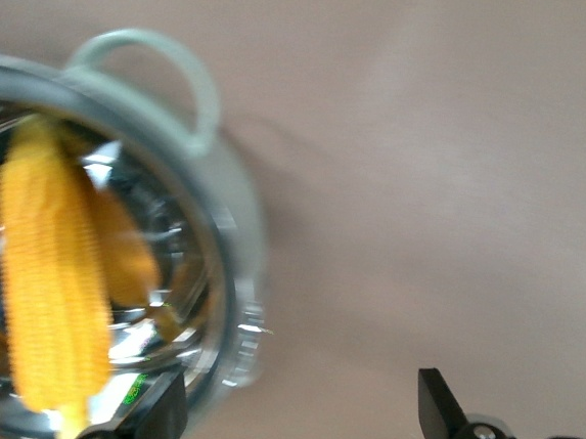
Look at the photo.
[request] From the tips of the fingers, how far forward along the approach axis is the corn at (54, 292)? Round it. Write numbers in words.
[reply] Nine centimetres.
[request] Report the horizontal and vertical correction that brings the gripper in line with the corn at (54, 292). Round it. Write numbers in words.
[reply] Left by seventeen centimetres, up by one centimetre.
